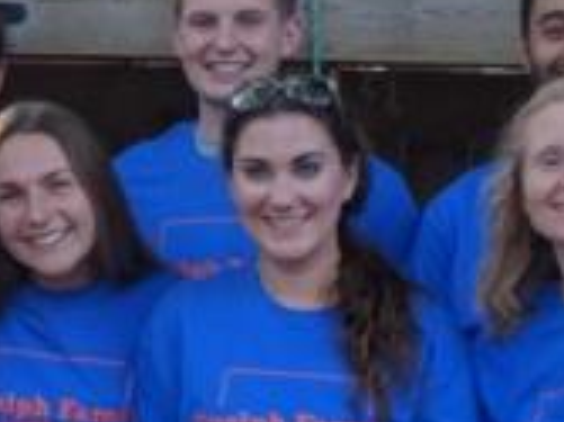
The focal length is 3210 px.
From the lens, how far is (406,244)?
190 inches

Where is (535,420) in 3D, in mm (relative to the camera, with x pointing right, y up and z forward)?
(320, -270, 4250)

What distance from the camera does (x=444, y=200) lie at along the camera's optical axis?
15.6 feet

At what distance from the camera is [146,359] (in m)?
4.36

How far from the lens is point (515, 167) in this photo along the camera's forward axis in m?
4.33

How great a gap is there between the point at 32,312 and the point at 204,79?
1.85 feet

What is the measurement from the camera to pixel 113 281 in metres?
4.49

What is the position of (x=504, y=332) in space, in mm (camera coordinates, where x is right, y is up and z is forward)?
(287, -161, 4331)

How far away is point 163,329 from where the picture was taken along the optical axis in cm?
434

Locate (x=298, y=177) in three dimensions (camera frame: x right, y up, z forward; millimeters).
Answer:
(20, 44, 4286)

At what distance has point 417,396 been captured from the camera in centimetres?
430

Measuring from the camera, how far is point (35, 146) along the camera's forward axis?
4.39 metres

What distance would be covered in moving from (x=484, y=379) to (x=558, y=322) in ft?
0.41

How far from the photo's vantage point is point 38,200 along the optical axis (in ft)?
14.3
